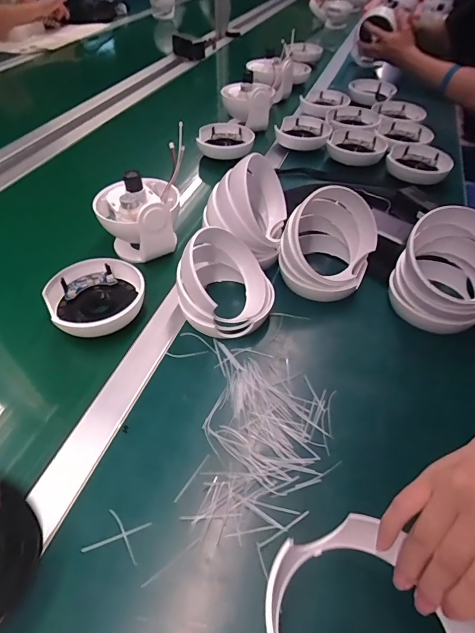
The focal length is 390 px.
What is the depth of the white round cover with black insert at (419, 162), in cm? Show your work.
Edge pixels: (385, 163), (453, 166)
Actual size ≈ 13.0 cm
Size in the image = √((453 − 385)² + (166 − 163)²) = 68 px
Distance = focal length × actual size / size in the image = 390 × 13.0 / 68 = 74.6 cm
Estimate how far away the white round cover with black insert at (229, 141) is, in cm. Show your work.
Edge pixels: (195, 141), (254, 141)
Actual size ≈ 11.7 cm
Size in the image = 254 − 195 = 59 px
Distance = focal length × actual size / size in the image = 390 × 11.7 / 59 = 77.3 cm
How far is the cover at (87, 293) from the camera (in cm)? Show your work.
Edge pixels: (42, 295), (144, 295)
Actual size ≈ 12.7 cm
Size in the image = 144 − 42 = 102 px
Distance = focal length × actual size / size in the image = 390 × 12.7 / 102 = 48.6 cm
